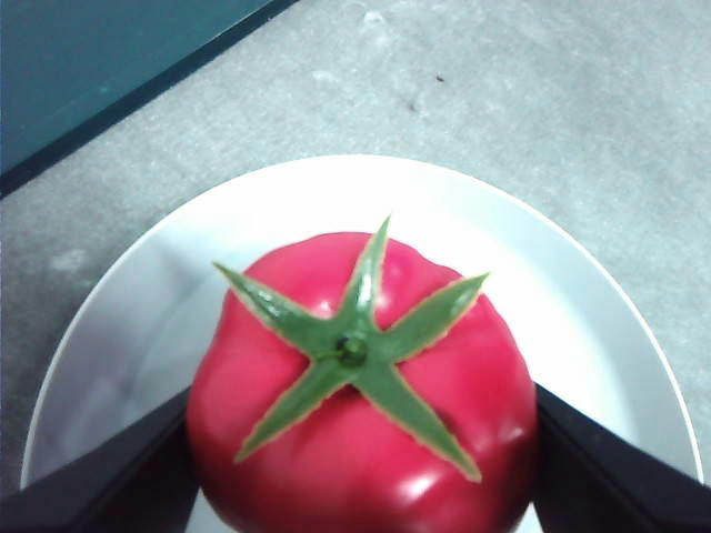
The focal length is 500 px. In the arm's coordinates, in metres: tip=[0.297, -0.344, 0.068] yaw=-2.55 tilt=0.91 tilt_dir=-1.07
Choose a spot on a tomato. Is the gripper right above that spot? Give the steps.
Tomato: pixel (361, 426)
Spot straight below the gripper: (367, 388)
Gap right in the image ≈ -0.004 m
Gap up in the image ≈ -0.015 m
Image right, in the arm's axes = (cos(yaw), sin(yaw)) = (cos(-2.55), sin(-2.55)) = (-0.830, -0.558)
Image up, in the arm's axes = (-sin(yaw), cos(yaw)) = (0.558, -0.830)
Move = gap right × image right + gap up × image up = -0.004 × (-0.830, -0.558) + (-0.015) × (0.558, -0.830) = (-0.005, 0.015) m
Goal = tip + move = (0.297, -0.344) + (-0.005, 0.015) = (0.292, -0.329) m
Length of the move = √((-0.005)² + 0.015²) = 0.016 m
Lined up (within 0.02 m)? 0.016 < 0.02, so yes
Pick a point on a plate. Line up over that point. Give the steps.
Plate: pixel (578, 301)
Spot straight below the gripper: (367, 388)
Gap right in the image ≈ 0.079 m
Gap up in the image ≈ 0.044 m
Image right, in the arm's axes = (cos(yaw), sin(yaw)) = (cos(-2.55), sin(-2.55)) = (-0.830, -0.558)
Image up, in the arm's axes = (-sin(yaw), cos(yaw)) = (0.558, -0.830)
Move = gap right × image right + gap up × image up = 0.079 × (-0.830, -0.558) + 0.044 × (0.558, -0.830) = (-0.041, -0.081) m
Goal = tip + move = (0.297, -0.344) + (-0.041, -0.081) = (0.256, -0.425) m
Length of the move = √((-0.041)² + (-0.081)²) = 0.091 m
Lined up to begin with (within 0.02 m)? 0.091 ≥ 0.02, so no
